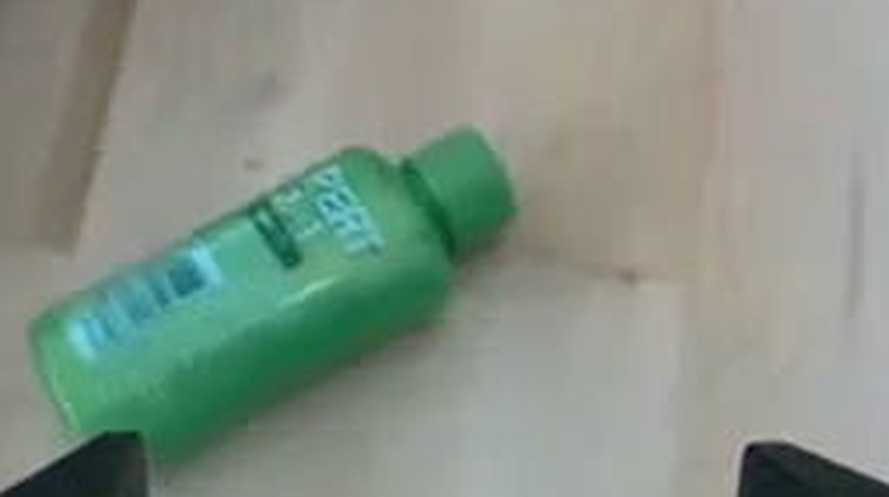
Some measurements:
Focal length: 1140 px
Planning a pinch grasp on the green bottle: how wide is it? 4 centimetres
